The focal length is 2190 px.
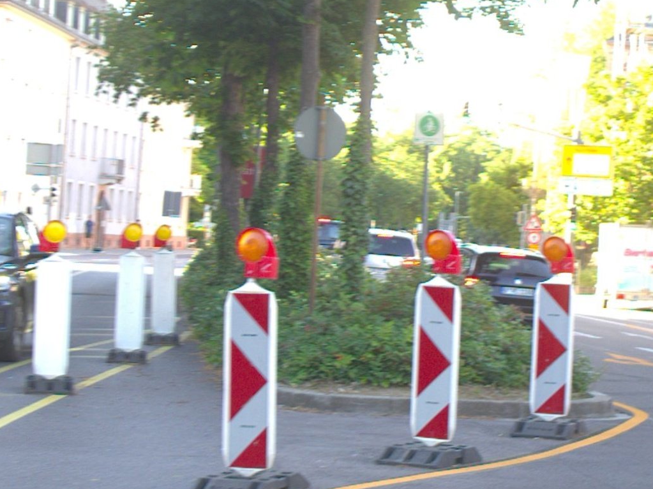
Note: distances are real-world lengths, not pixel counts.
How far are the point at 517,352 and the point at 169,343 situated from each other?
7426 mm

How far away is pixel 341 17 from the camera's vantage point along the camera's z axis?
31.7m

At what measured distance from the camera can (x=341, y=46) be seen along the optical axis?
1253 inches

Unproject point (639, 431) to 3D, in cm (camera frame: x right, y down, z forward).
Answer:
(243, 145, 1713)

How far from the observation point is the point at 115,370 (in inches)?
858

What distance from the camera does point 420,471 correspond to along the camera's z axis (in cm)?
1370

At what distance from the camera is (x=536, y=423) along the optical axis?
16.7 m

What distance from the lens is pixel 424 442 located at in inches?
577

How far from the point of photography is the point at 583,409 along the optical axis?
55.4 ft

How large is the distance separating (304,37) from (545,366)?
39.5ft

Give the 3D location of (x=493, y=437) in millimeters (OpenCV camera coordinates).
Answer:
(1257, 1439, 16505)

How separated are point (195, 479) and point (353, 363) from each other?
22.5 ft

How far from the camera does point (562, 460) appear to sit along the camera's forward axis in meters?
14.8

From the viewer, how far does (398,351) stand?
19.5 metres

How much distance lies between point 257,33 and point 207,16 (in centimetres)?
96

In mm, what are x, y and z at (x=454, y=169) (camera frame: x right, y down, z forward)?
(1616, -948, 27700)
